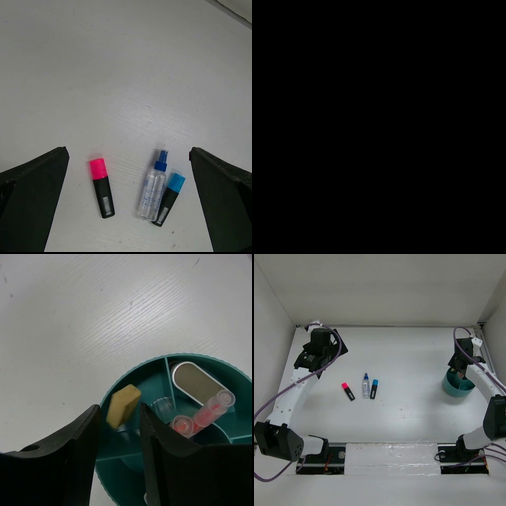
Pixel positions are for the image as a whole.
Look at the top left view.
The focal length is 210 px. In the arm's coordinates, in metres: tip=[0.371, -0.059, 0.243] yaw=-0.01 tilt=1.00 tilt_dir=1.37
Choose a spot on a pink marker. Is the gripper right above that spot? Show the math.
Pink marker: pixel (102, 187)
Going straight down, the gripper lands at: (96, 148)
Gap right in the picture ≈ 0.010 m
Gap up in the picture ≈ -0.069 m
Picture right, in the arm's axes = (cos(yaw), sin(yaw)) = (cos(-0.01), sin(-0.01)) = (1.000, -0.010)
Picture up, in the arm's axes = (-sin(yaw), cos(yaw)) = (0.010, 1.000)
Move = gap right × picture right + gap up × picture up = 0.010 × (1.000, -0.010) + (-0.069) × (0.010, 1.000) = (0.009, -0.069) m
New position = tip + move = (0.371, -0.059) + (0.009, -0.069) = (0.380, -0.128) m
Distance to move = √(0.009² + (-0.069)²) = 0.070 m
Lined up (within 0.02 m)? 0.070 ≥ 0.02, so no
